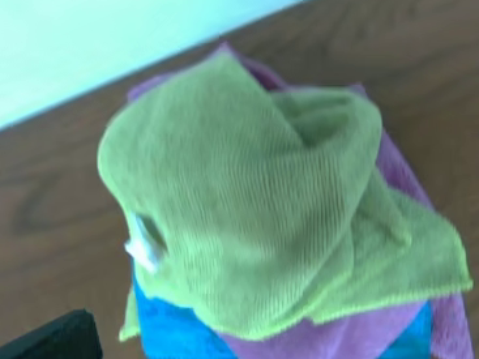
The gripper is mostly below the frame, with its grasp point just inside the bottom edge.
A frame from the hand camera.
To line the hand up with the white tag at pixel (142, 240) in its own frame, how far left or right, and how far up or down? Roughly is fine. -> 87 millimeters left, 51 millimeters down
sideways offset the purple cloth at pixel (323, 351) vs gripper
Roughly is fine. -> 13 millimeters right
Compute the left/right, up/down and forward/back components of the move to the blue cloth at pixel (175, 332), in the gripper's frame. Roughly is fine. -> 78 millimeters left, 118 millimeters down, 131 millimeters forward
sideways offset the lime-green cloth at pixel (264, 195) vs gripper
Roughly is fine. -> 16 millimeters left
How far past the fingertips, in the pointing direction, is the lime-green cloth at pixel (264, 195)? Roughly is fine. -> ~101 millimeters
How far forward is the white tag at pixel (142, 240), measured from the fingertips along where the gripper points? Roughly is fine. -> ~130 millimeters
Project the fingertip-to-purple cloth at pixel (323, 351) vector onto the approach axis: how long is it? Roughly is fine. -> ~105 millimeters
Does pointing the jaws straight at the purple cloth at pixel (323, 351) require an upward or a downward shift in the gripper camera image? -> down
